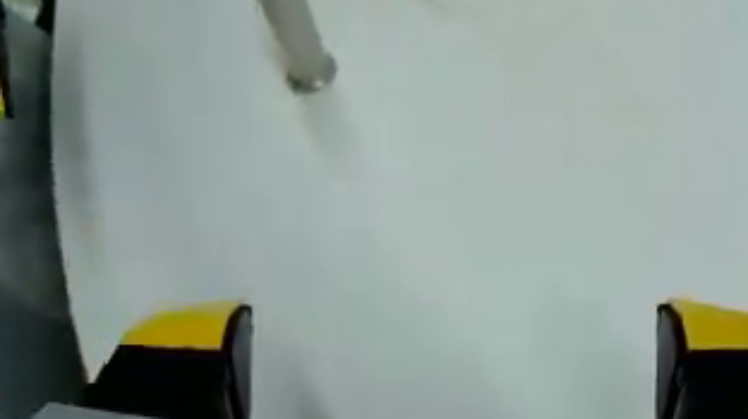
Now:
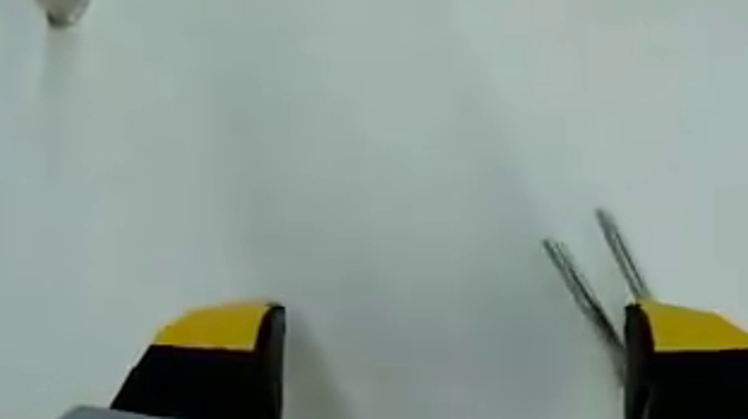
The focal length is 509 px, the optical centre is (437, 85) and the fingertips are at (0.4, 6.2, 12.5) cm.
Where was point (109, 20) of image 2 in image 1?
[367, 78]
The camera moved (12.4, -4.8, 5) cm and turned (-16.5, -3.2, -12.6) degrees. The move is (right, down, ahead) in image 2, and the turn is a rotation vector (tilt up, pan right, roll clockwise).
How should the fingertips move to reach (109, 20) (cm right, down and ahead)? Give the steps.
Same point in image 1: (367, 78)
Lens distortion: too large to triangulate
Estimated depth ≈ 17.6 cm
Right of the camera ≈ -13.5 cm
Down from the camera ≈ -2.7 cm
From the fingertips = (right, down, depth) - fingertips = (-13.5, -2.7, 17.6) - (0.4, 6.2, 12.5) = (-13.9, -8.9, 5.1) cm
Between the fingers? no
